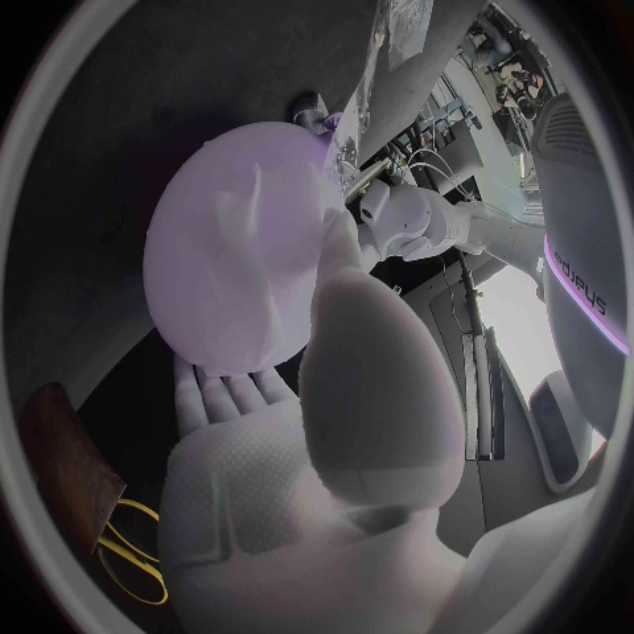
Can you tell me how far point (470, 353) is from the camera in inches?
18.31

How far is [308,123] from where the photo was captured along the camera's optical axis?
5.05 inches

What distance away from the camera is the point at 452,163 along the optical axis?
83.3 centimetres

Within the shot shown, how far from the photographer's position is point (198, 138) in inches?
3.19

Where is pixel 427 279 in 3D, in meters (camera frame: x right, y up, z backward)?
(1.819, 0.461, -2.433)

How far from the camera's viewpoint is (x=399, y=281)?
2.720 meters

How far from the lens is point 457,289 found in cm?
181.6

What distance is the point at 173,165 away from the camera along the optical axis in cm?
8.0

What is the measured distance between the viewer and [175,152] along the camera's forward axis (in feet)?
0.243

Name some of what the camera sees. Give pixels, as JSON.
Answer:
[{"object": "balloon", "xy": [238, 264]}]
